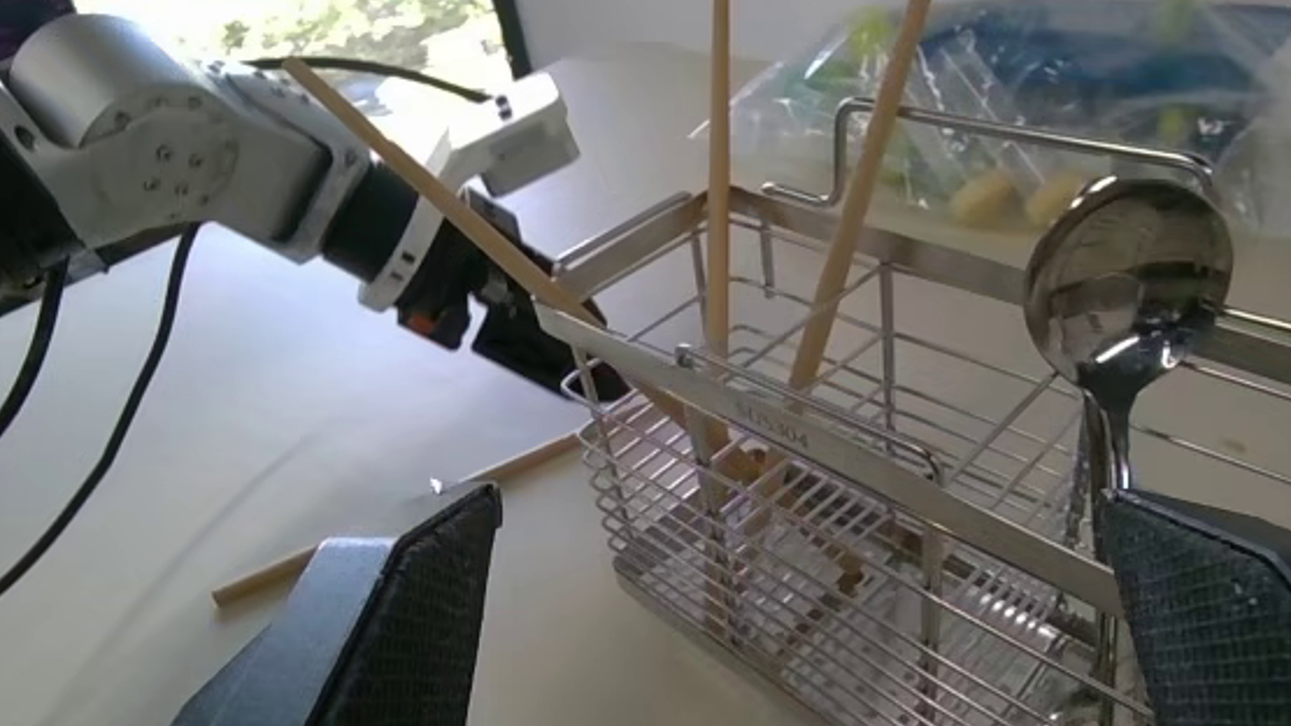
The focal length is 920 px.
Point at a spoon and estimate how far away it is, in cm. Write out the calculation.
Pixel: (1129, 271)
Endpoints: (1026, 276), (1182, 358)
Size in the image = sqrt((1182 - 1026)^2 + (358 - 276)^2) = 176 px
True size: about 3.9 cm
Distance from the camera = focal length * true size / size in the image = 920 * 3.9 / 176 = 20.4 cm
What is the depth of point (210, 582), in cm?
40.7
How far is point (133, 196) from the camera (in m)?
0.31
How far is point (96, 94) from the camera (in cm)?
28.8
